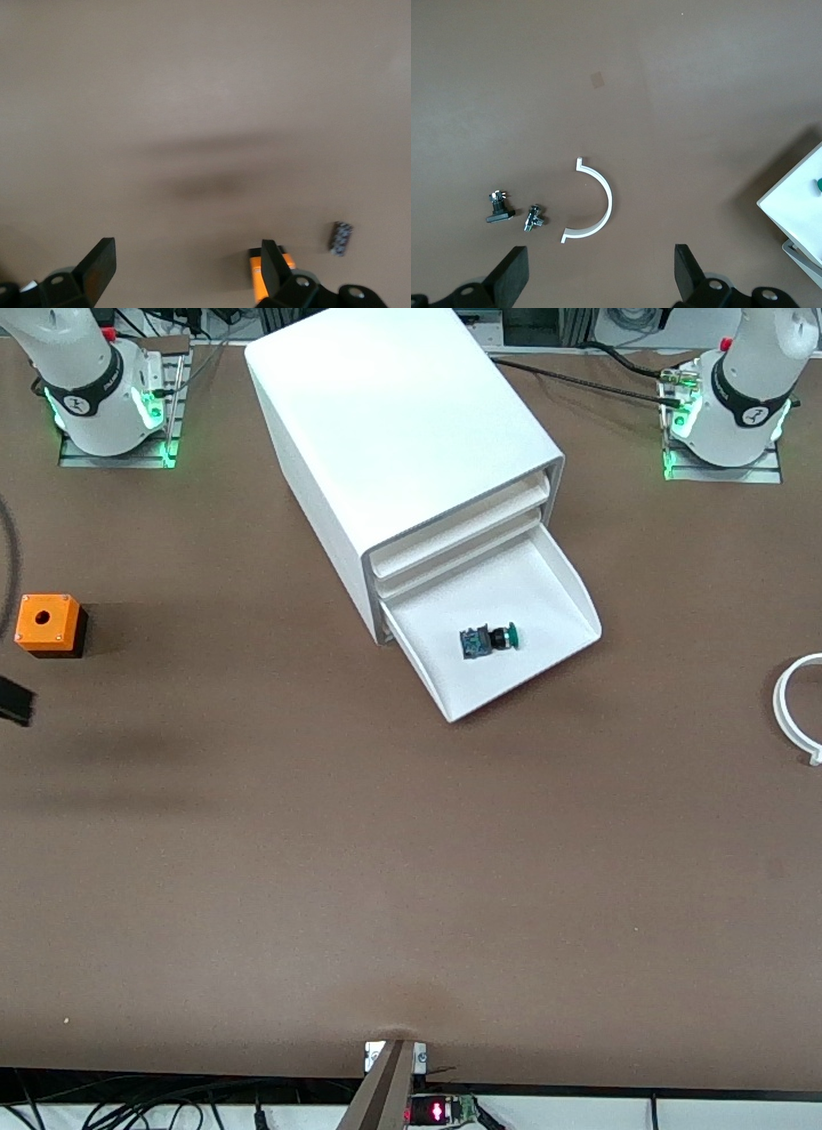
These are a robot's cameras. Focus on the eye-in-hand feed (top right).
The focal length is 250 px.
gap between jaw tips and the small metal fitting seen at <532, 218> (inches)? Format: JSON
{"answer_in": 17.0}

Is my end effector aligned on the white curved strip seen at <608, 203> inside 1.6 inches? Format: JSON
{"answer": false}

